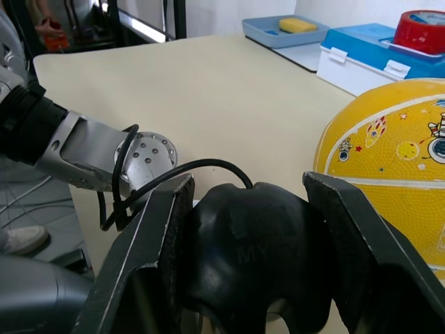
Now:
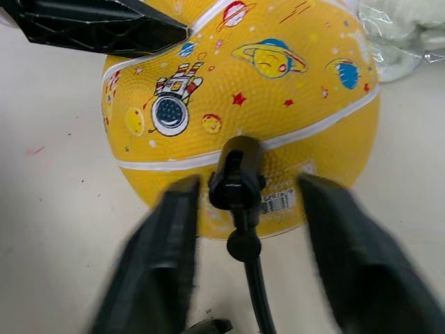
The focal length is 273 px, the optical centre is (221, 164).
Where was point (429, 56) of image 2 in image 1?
out of view
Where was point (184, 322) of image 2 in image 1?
on the gripper
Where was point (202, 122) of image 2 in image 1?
out of view
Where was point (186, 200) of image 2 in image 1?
on the gripper
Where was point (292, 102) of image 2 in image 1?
out of view
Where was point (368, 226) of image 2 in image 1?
on the gripper
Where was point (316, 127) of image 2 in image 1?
out of view
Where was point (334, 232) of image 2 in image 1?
on the gripper
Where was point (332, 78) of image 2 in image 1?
out of view
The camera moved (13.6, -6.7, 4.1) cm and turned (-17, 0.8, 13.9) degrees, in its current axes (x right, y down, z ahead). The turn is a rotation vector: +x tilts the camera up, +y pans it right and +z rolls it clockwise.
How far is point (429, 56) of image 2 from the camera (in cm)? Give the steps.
In image 1: out of view, so can't triangulate
Estimated depth: about 29.9 cm
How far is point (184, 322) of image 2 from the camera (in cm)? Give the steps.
In image 1: it moves with the camera, so can't triangulate
Estimated depth: about 7.0 cm
